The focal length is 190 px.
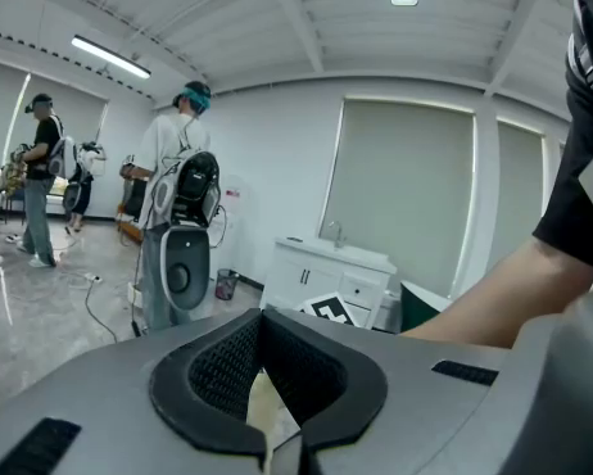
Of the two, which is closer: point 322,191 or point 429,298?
point 429,298

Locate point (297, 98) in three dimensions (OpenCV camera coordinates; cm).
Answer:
(7.4, -176.1, 212.5)

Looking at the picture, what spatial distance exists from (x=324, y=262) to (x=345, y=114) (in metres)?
1.718

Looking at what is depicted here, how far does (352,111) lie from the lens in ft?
6.593

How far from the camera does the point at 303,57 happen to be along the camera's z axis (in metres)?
1.752

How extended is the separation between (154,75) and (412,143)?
12.813ft

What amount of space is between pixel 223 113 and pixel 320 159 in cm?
169.0

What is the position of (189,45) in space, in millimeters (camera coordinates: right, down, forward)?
(-1205, -2370, 1462)

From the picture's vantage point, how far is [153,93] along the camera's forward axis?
8.291 ft

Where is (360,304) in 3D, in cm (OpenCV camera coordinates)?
(50.0, 52.4, 150.5)

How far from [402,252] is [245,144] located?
227.3cm

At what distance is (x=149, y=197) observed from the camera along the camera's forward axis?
31.81 inches

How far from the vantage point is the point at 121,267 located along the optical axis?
1573 mm

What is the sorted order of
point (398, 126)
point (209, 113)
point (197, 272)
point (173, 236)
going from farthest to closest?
point (209, 113) → point (398, 126) → point (197, 272) → point (173, 236)

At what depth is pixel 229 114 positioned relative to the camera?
2395mm

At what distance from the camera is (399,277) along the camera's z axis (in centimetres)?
198.3

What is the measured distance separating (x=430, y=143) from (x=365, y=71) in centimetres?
102.8

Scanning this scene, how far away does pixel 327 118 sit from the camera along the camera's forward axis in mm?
2060

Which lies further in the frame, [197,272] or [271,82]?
[271,82]

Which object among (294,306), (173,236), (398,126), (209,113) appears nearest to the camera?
(173,236)

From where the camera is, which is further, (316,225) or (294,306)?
(316,225)

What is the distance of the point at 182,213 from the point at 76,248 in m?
2.036

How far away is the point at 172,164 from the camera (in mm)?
790
